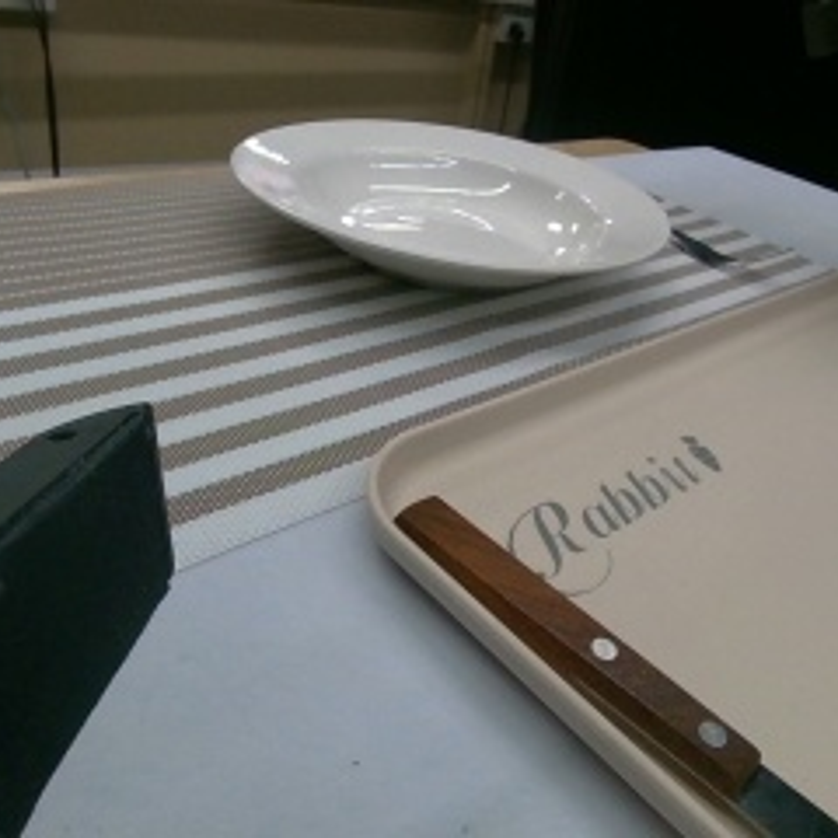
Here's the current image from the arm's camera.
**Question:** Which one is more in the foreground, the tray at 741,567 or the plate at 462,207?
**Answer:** The tray.

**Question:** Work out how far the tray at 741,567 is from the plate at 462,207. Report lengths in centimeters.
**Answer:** 27.5 centimeters.

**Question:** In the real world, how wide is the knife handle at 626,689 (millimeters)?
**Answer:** 14 millimeters.

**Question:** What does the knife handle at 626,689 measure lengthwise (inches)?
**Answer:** 3.8 inches.

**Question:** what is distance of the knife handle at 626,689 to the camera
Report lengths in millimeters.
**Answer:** 159 millimeters.

